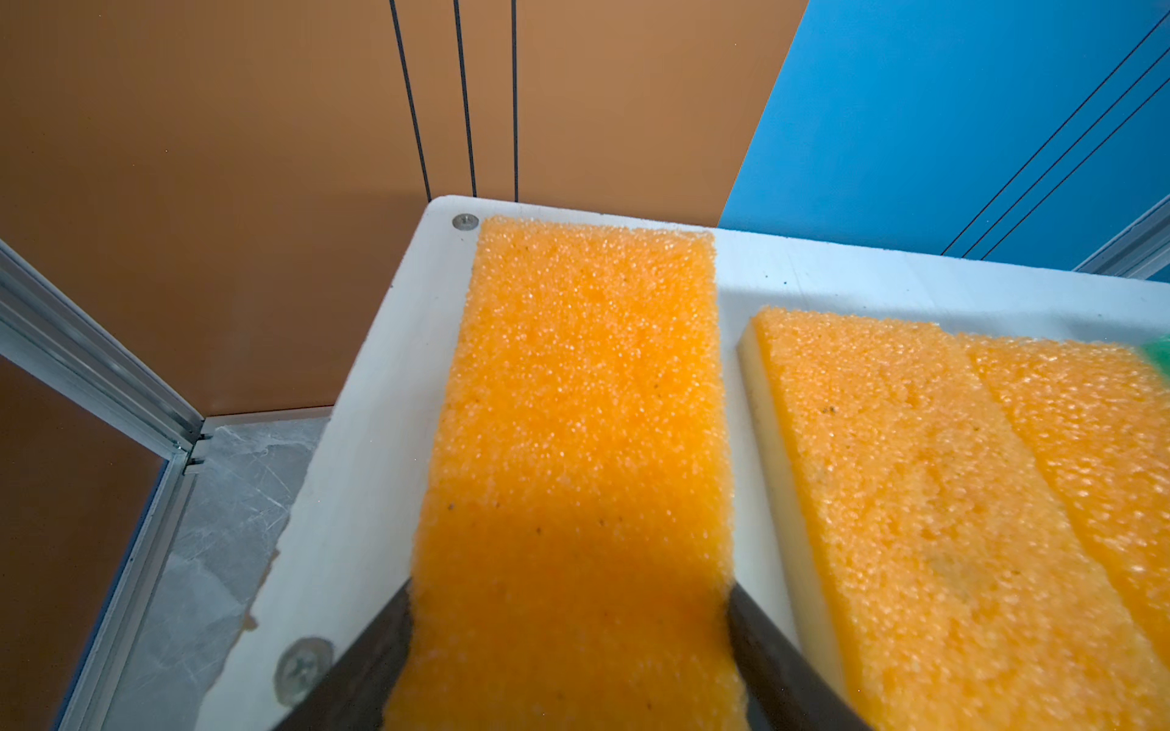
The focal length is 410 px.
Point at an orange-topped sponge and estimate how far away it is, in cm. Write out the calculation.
Location: (582, 412)
Edges: (429, 474), (730, 474)
Apparent size = 730 - 429 = 301 px
Physical size: about 6.7 cm
Distance from the camera = focal length * physical size / apparent size = 410 * 6.7 / 301 = 9.1 cm
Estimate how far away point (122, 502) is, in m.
0.434
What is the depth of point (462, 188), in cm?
34.3
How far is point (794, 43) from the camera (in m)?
0.302
